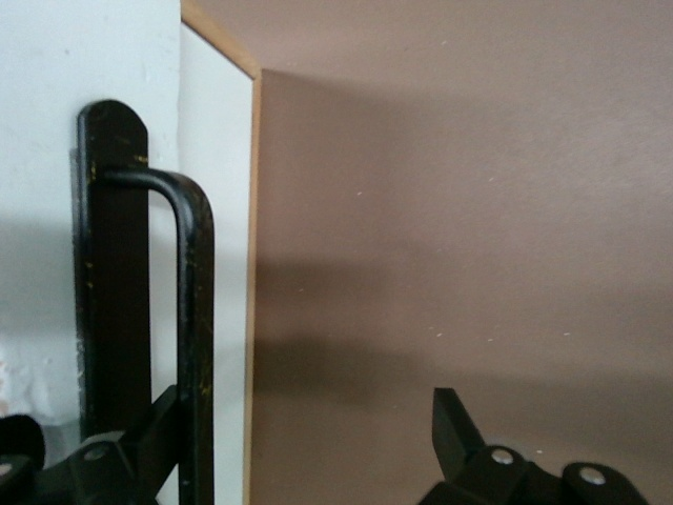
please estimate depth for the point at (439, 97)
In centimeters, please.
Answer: 26.3 centimeters
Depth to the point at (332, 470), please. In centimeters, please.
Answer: 30.1 centimeters
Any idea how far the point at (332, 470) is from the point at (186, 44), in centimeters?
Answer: 29.2 centimeters
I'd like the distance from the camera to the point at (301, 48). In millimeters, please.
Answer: 278 millimeters
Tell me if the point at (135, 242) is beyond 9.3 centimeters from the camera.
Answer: yes
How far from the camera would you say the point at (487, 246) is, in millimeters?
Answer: 264 millimeters
